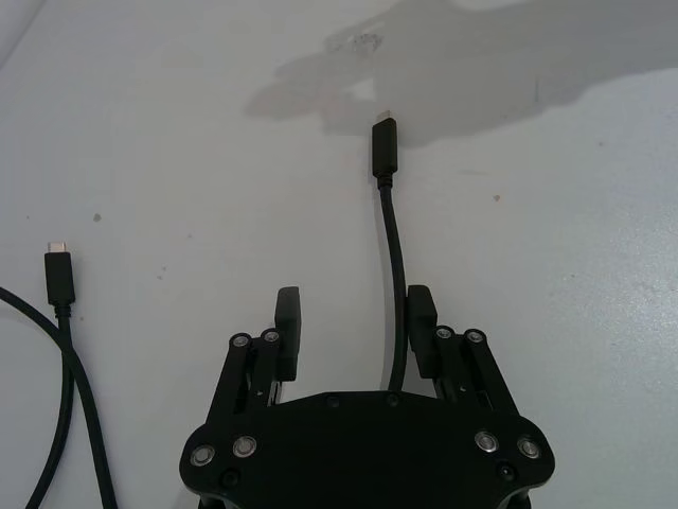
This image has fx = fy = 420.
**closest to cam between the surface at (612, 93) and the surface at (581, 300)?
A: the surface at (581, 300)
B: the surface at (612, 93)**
A: the surface at (581, 300)

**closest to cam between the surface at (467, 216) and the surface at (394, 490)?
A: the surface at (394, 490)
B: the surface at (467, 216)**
A: the surface at (394, 490)

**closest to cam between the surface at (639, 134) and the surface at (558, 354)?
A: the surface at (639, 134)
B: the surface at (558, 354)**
B: the surface at (558, 354)

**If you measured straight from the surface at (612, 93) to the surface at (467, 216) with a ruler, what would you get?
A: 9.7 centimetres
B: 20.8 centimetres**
A: 9.7 centimetres

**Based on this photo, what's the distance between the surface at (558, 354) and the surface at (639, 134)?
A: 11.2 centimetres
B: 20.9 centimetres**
A: 11.2 centimetres

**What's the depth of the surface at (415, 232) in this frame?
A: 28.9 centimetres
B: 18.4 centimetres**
B: 18.4 centimetres

